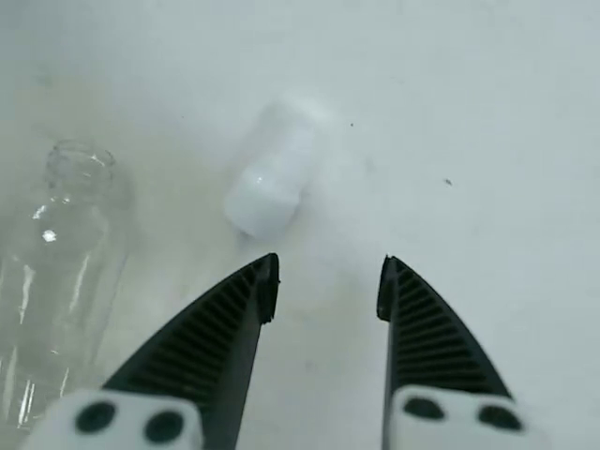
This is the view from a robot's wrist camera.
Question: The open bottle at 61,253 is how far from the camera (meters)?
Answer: ~0.172m

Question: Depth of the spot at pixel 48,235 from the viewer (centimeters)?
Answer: ~17.0cm

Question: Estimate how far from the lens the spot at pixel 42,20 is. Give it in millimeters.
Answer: ~142mm

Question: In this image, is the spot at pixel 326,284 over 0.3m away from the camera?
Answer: No

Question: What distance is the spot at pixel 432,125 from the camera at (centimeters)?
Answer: ~14.9cm

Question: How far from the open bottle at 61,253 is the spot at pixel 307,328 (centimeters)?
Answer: ~10.6cm

